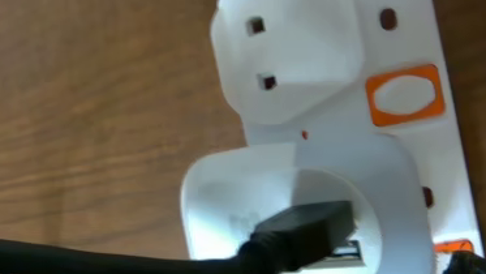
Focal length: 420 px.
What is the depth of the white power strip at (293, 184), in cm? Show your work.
Actual size: about 8.6 cm
Edges: (181, 207), (461, 151)
Size in the image = sqrt((461 - 181)^2 + (207 - 151)^2) = 286 px
Distance = focal length * actual size / size in the image = 420 * 8.6 / 286 = 12.6 cm
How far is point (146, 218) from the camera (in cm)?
20.1
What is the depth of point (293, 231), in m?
0.079
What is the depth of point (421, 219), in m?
0.102
